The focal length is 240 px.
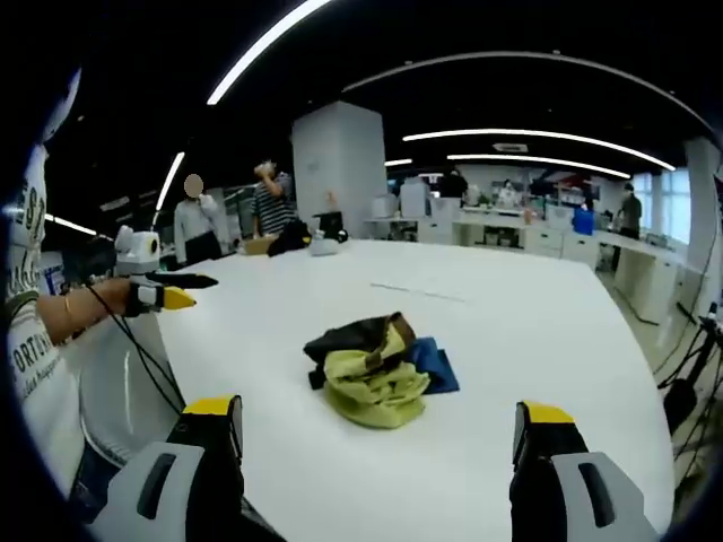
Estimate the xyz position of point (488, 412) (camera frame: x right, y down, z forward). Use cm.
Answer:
(14.6, 15.4, 25.2)

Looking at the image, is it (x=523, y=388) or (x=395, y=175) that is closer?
(x=523, y=388)

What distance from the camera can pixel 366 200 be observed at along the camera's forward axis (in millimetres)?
3531

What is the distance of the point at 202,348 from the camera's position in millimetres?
427

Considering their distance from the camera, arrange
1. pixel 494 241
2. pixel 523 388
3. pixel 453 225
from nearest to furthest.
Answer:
pixel 523 388 → pixel 453 225 → pixel 494 241

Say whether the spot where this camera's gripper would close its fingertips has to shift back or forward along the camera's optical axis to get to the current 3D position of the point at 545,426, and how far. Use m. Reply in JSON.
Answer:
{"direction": "back", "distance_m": 0.061}

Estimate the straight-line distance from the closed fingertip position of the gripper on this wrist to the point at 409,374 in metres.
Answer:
0.181

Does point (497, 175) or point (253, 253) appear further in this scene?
point (497, 175)

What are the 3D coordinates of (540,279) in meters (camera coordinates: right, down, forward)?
(0.556, -0.040, 0.661)

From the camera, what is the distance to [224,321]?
55.0cm

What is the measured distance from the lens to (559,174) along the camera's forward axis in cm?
389.6

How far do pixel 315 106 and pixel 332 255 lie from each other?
3495 millimetres

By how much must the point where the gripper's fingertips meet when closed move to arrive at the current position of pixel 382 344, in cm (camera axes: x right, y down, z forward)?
(-0.1, 1.0, 16.1)

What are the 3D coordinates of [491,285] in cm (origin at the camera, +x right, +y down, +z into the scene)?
(34.8, -1.9, 64.6)

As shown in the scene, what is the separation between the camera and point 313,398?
308 mm

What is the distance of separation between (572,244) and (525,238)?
1.740 ft

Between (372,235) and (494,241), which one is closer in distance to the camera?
(372,235)

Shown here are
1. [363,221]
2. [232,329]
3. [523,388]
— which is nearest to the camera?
[523,388]

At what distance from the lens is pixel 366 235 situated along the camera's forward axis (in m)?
3.542

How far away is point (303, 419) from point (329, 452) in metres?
0.064

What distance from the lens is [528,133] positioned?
10.713 ft

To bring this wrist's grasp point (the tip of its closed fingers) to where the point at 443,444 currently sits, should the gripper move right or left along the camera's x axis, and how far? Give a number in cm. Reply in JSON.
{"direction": "right", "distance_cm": 6.7}

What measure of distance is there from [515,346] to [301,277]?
0.735 m

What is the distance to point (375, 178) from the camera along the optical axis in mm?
3612

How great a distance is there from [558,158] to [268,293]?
6.350 m

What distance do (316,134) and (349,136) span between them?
54.1 centimetres

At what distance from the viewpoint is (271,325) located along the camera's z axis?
51.7 cm
